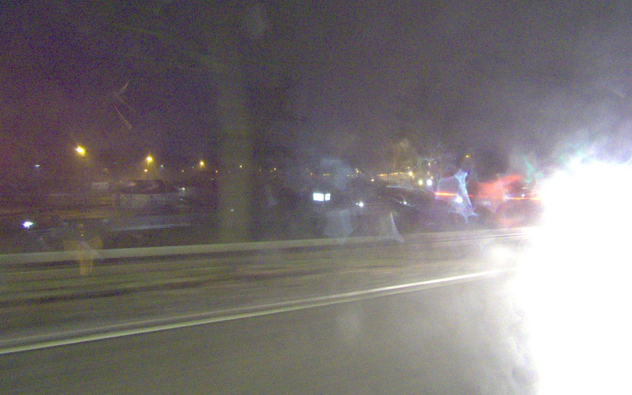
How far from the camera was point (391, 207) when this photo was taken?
13.4 meters

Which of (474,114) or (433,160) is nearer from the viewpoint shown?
(474,114)

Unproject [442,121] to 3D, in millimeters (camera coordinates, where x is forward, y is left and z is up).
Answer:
(17627, -5666, 3253)

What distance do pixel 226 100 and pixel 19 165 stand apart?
7004 millimetres

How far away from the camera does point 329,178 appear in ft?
44.5

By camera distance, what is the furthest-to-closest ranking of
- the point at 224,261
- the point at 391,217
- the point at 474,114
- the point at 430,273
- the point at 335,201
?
the point at 474,114, the point at 335,201, the point at 391,217, the point at 430,273, the point at 224,261

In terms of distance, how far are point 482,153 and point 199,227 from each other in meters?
17.6

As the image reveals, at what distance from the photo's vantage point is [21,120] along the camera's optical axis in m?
11.3

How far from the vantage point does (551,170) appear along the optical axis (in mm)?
12910

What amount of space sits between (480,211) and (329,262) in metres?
11.3

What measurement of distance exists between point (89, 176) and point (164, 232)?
2.17 meters

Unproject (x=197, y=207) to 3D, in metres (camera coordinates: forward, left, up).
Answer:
(9.81, 3.00, -0.25)

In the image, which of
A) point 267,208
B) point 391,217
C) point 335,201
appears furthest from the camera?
point 335,201

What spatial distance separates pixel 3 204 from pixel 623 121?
25.6 m

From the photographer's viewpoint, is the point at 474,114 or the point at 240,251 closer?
the point at 240,251

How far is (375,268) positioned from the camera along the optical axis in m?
7.34

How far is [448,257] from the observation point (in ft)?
29.3

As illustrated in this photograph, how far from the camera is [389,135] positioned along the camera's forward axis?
59.8 ft

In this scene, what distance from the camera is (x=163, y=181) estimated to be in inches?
398

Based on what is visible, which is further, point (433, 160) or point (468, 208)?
point (433, 160)

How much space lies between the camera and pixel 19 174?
9.64 m

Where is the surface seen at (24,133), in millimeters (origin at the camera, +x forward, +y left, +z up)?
(11333, 8583, 1824)

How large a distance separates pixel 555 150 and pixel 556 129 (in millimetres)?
644
